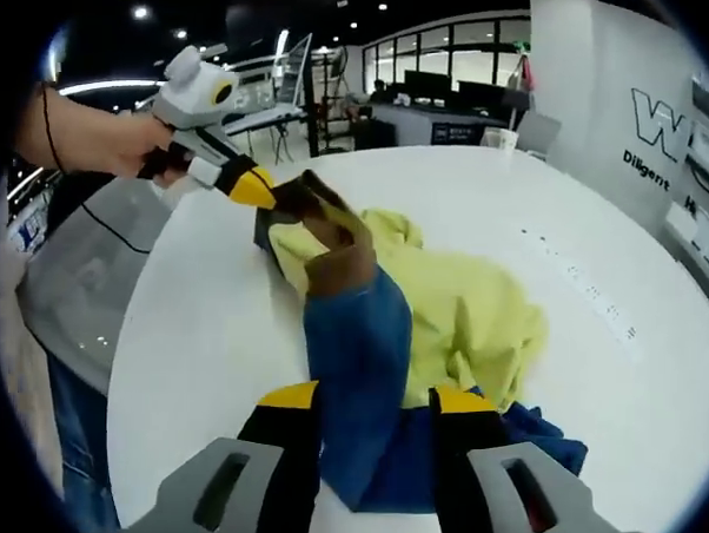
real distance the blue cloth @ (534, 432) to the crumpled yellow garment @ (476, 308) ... 0.105 m
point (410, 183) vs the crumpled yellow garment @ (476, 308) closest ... The crumpled yellow garment @ (476, 308)
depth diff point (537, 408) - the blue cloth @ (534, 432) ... 0.020 m
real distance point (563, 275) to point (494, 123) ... 2.355 m
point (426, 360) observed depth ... 0.161 m
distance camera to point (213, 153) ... 0.192 m
